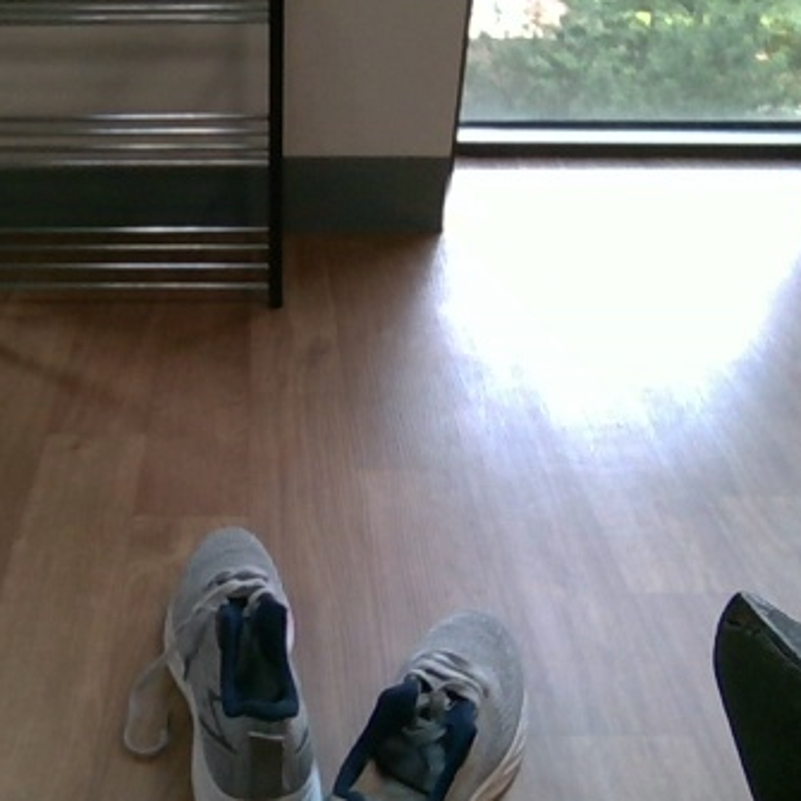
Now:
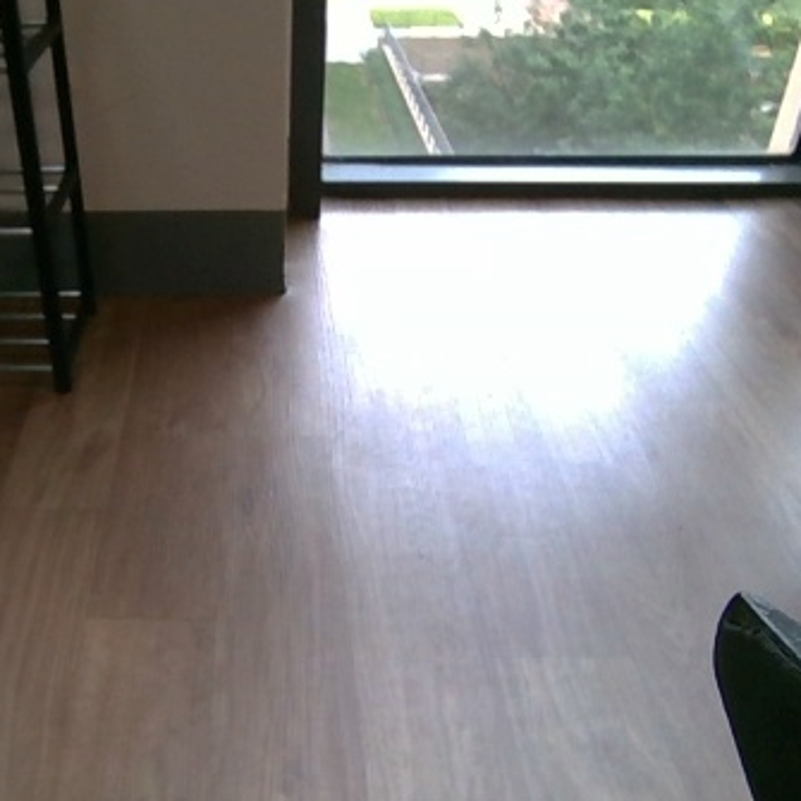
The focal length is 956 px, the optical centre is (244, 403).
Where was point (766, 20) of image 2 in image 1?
[764, 23]
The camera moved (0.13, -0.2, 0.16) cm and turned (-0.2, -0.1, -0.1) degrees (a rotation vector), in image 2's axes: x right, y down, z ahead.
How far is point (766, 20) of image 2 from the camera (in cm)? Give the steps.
Same point in image 1: (764, 23)
Lens distortion: small
With the camera's turn undone = (764, 23) rotated by (0.2, 0.1, 0.1) degrees = (768, 20)
Shift in x = 768 - 766 = 2 px, too small to triangulate
Depth ≈ 144.5 cm
